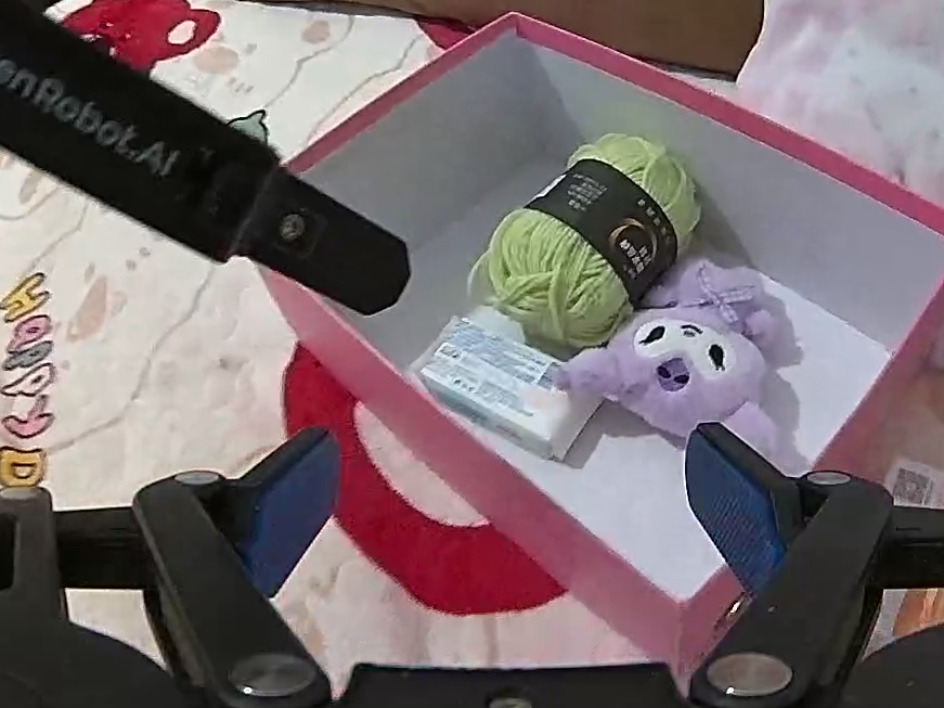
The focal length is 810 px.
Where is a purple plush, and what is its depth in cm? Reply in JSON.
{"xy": [684, 371], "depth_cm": 36.9}
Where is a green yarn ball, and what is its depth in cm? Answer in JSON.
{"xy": [540, 273], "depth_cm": 39.0}
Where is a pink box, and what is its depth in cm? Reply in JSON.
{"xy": [479, 131], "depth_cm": 49.0}
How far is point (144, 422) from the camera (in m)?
0.431
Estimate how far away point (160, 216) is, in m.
0.119
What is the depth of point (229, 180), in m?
0.125
